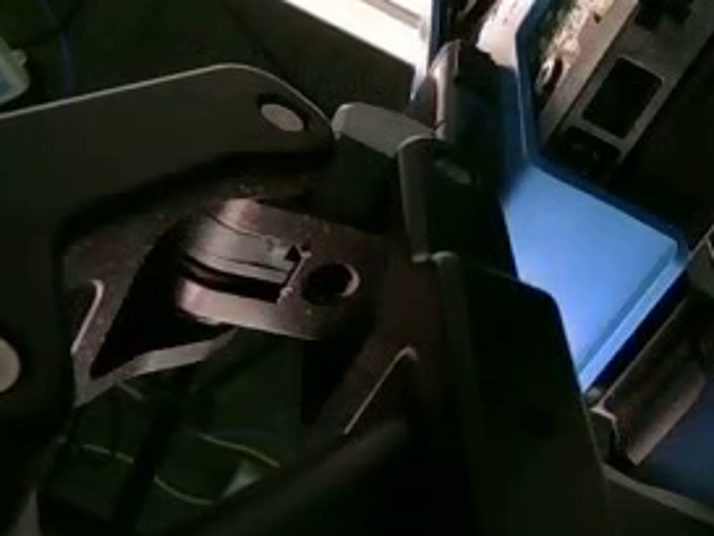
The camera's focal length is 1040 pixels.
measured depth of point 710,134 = 0.121 meters.
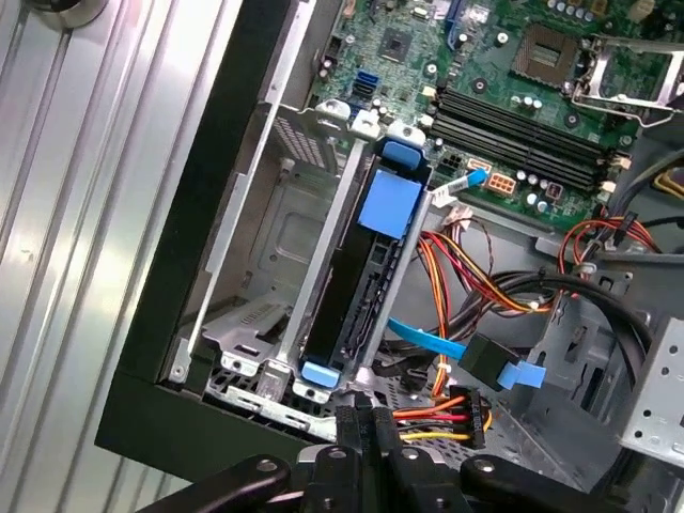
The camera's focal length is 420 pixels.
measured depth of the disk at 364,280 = 0.193 meters.
